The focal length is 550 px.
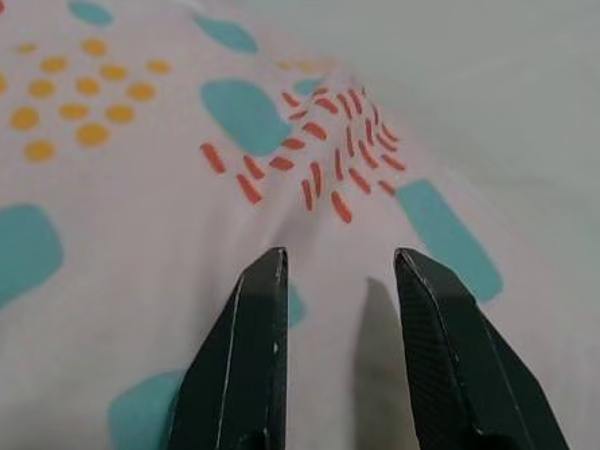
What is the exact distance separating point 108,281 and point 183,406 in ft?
0.126

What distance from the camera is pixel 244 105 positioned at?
0.152m

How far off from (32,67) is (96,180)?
0.041m

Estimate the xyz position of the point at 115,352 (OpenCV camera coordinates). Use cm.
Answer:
(-3.2, 2.2, 9.6)

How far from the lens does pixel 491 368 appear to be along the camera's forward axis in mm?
78

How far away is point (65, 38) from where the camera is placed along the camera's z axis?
0.145 meters

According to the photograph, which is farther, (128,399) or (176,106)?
(176,106)

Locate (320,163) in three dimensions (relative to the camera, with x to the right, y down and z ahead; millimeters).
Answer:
(6, -17, 145)

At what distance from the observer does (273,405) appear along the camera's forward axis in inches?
2.97

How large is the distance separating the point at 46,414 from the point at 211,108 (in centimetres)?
8.5

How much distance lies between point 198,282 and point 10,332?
0.111 feet

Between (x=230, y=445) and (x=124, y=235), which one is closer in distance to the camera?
(x=230, y=445)

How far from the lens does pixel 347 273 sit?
0.127 meters

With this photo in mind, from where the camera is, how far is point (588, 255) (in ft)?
0.960

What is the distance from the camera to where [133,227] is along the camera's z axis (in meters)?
0.112

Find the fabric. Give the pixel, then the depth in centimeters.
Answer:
(69, 147), 11.9 centimeters

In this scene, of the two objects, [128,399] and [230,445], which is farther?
[128,399]

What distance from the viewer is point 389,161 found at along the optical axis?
0.175 m
